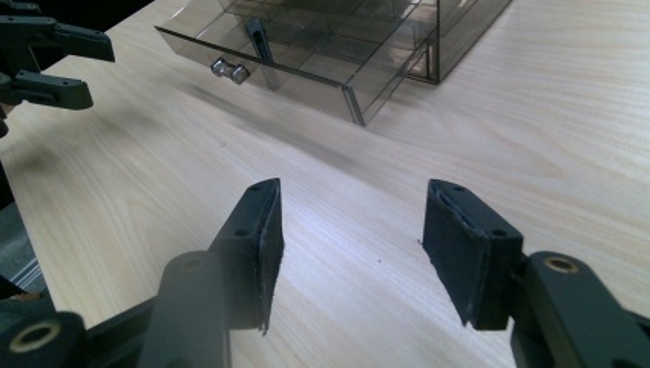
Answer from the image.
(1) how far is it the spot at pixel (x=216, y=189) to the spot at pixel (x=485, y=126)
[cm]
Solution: Roughly 18.1 centimeters.
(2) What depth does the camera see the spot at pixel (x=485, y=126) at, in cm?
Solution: Roughly 20.4 centimeters.
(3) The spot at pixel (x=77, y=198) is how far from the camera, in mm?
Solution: Roughly 271 millimeters.
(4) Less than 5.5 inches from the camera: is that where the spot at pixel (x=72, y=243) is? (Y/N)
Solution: N.
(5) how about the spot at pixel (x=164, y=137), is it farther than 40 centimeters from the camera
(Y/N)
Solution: N.
